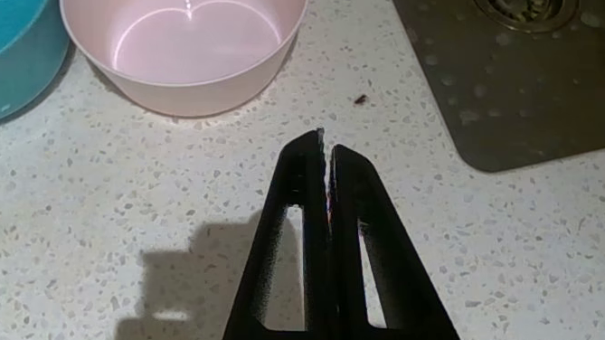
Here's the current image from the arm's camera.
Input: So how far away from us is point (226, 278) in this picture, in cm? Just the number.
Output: 25.5
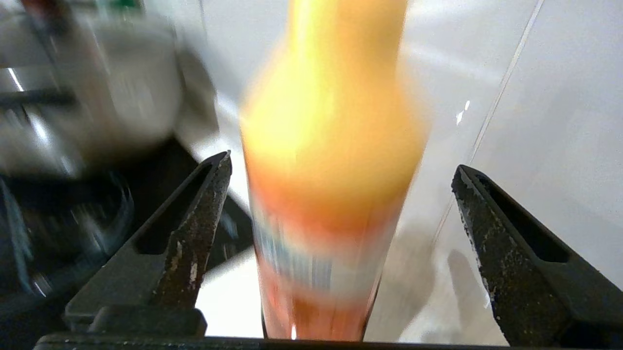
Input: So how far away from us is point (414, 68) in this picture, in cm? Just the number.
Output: 20.4
